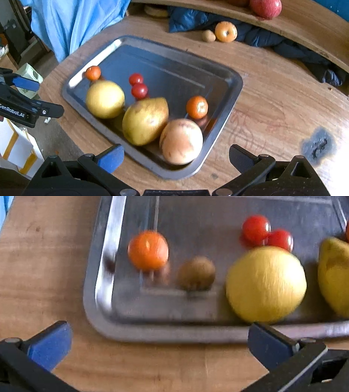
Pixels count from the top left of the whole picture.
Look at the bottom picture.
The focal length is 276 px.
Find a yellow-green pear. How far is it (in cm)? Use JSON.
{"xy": [344, 278], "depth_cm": 17.5}
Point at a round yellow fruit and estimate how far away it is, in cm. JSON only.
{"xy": [265, 283], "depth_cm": 17.5}
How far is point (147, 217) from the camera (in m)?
0.262
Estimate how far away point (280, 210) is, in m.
0.260
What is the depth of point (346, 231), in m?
0.231
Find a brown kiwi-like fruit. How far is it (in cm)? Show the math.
Position in the image: (195, 273)
Edges: (177, 274), (215, 274)
Size in pixels = 215 - 177 = 38 px
Physical size ≈ 3.0 cm
Depth = focal length · physical size / size in pixels = 276 · 3.0 / 38 = 21.8 cm
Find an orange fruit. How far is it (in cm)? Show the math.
Position in the image: (148, 250)
Edges: (148, 230), (148, 274)
Size in pixels = 274 - 230 = 44 px
Physical size ≈ 3.6 cm
Depth = focal length · physical size / size in pixels = 276 · 3.6 / 44 = 22.6 cm
